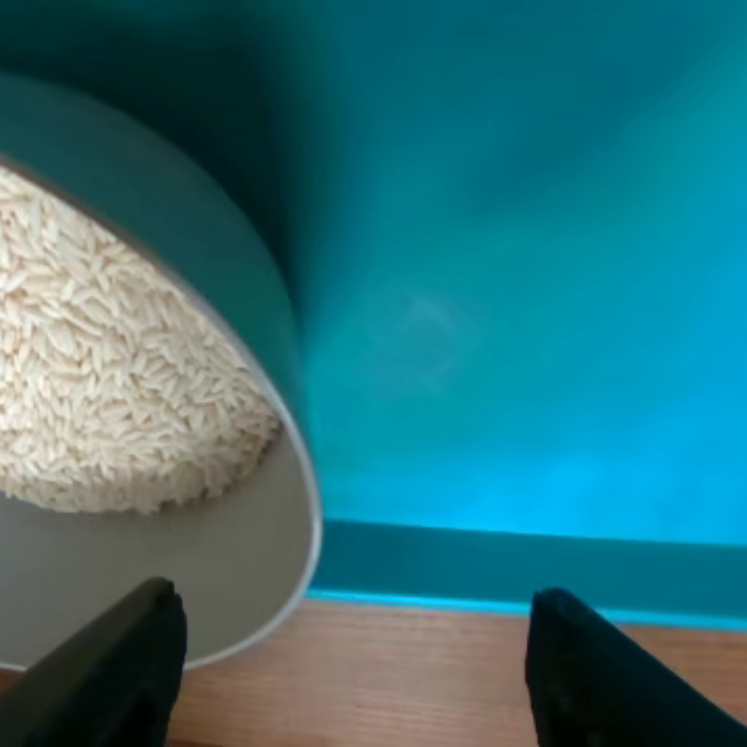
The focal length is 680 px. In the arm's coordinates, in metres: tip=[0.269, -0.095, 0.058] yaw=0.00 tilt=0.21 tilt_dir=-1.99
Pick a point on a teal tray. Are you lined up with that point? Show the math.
Teal tray: pixel (638, 216)
Spot straight below the gripper: (381, 355)
Gap right in the image ≈ 0.045 m
Gap up in the image ≈ 0.035 m
Image right, in the arm's axes = (cos(yaw), sin(yaw)) = (cos(0.00), sin(0.00)) = (1.000, 0.000)
Image up, in the arm's axes = (-sin(yaw), cos(yaw)) = (0.000, 1.000)
Move = gap right × image right + gap up × image up = 0.045 × (1.000, 0.000) + 0.035 × (0.000, 1.000) = (0.045, 0.035) m
New position = tip + move = (0.269, -0.095) + (0.045, 0.035) = (0.314, -0.060) m
Distance to move = √(0.045² + 0.035²) = 0.057 m
Lined up (within 0.02 m)? 0.057 ≥ 0.02, so no
